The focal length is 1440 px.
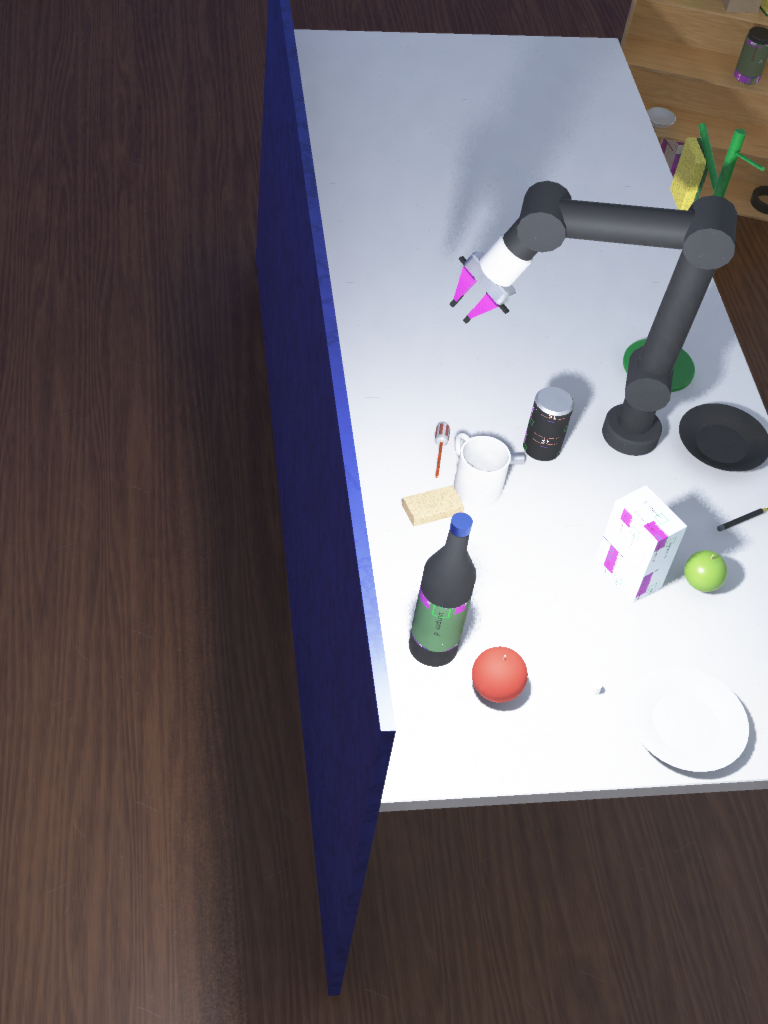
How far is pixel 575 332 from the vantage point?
105.63 inches

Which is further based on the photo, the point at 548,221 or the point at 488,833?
the point at 488,833

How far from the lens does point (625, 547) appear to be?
2240 mm

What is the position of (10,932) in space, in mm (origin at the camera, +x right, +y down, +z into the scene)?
(-657, 740, 2525)

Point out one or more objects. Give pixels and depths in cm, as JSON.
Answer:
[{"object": "bottle", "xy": [444, 597], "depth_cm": 203.2}, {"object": "plate", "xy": [688, 719], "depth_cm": 214.7}]

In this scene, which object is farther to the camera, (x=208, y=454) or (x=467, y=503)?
(x=208, y=454)

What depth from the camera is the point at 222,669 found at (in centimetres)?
292.3

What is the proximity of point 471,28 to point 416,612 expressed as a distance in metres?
2.998

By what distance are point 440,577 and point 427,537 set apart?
314mm

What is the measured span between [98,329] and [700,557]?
1.802 metres

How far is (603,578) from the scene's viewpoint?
7.578ft

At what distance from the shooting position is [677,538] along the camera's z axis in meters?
2.204

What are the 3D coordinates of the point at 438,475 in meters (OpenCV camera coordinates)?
(0.091, -0.061, 2.398)

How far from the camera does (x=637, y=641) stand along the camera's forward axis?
2.236 m

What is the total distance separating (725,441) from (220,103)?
2.232 meters

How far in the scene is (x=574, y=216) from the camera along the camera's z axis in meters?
2.209

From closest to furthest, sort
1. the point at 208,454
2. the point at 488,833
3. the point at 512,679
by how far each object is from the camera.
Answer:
the point at 512,679 → the point at 488,833 → the point at 208,454

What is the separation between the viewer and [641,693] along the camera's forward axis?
2156 millimetres
